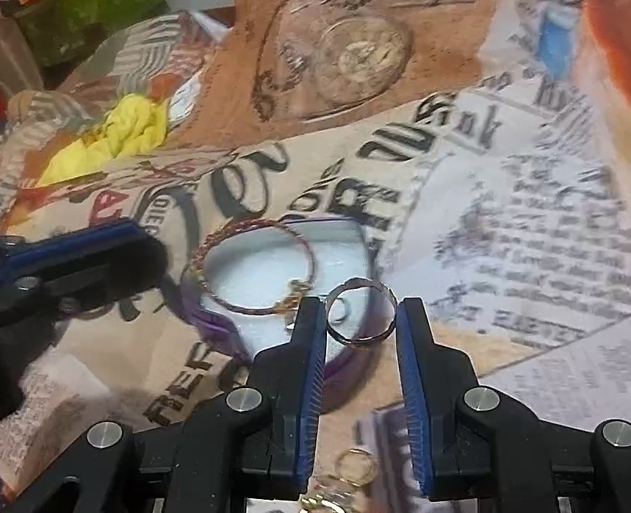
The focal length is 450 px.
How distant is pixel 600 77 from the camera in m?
0.40

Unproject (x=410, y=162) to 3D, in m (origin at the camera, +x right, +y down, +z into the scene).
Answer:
(0.060, -0.060, 0.282)

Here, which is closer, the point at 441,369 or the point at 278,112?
the point at 441,369

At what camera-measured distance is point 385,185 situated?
0.28 m

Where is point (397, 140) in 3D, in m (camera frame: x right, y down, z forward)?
(0.057, -0.081, 0.305)

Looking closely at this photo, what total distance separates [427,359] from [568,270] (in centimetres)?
16.5

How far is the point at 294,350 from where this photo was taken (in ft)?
0.33

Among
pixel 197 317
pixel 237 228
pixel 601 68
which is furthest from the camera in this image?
pixel 601 68

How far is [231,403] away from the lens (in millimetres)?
82

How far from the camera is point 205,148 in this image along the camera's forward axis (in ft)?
1.77

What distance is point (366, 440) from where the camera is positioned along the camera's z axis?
0.19m

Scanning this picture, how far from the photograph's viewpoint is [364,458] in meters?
0.18

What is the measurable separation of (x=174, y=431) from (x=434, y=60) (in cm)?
44.6

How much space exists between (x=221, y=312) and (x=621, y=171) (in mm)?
260

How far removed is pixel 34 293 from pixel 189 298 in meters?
0.12

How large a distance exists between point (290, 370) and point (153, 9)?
183.4cm

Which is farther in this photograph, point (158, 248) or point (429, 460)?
point (158, 248)

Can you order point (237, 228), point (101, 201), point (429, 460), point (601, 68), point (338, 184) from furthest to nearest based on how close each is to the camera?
point (601, 68), point (101, 201), point (338, 184), point (237, 228), point (429, 460)

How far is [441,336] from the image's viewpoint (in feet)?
0.70

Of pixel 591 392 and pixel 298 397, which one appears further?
pixel 591 392

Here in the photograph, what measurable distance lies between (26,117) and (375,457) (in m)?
1.02

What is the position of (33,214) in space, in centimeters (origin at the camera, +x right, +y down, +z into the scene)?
(-26.1, -3.1, 36.0)

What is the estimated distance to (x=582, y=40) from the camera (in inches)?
16.97
